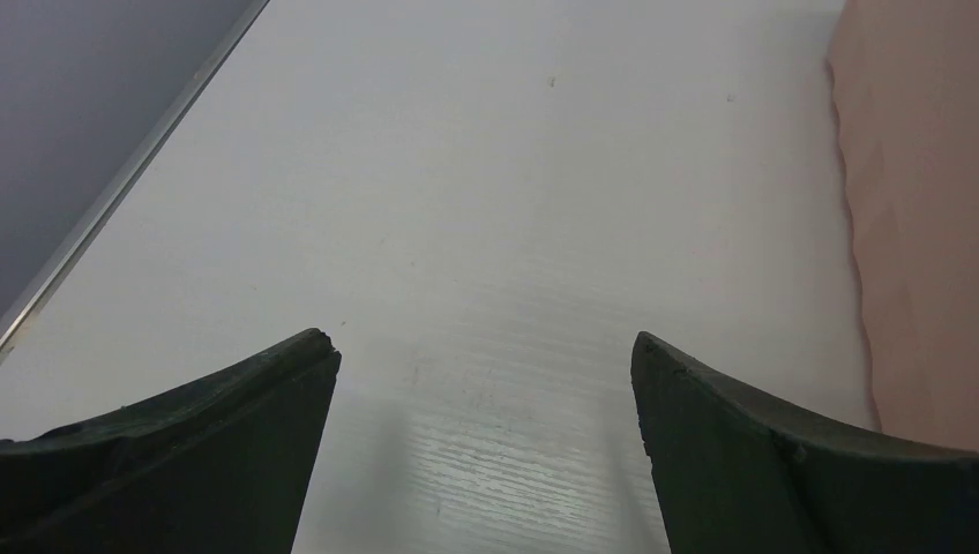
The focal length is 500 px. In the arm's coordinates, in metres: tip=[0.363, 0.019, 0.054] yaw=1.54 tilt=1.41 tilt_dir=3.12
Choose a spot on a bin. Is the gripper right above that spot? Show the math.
Bin: pixel (923, 231)
Where the gripper would land: (492, 385)
Error right in the picture: about 0.139 m
Error up in the picture: about 0.032 m
Picture right, in the arm's axes = (cos(yaw), sin(yaw)) = (cos(1.54), sin(1.54)) = (0.031, 1.000)
Picture up, in the arm's axes = (-sin(yaw), cos(yaw)) = (-1.000, 0.031)
Move = error right * picture right + error up * picture up = 0.139 * (0.031, 1.000) + 0.032 * (-1.000, 0.031) = (-0.028, 0.140) m
New position = tip + move = (0.363, 0.019) + (-0.028, 0.140) = (0.335, 0.159) m
Length of the move = sqrt((-0.028)^2 + 0.140^2) = 0.143 m
Lined up (within 0.02 m)? 0.143 >= 0.02, so no
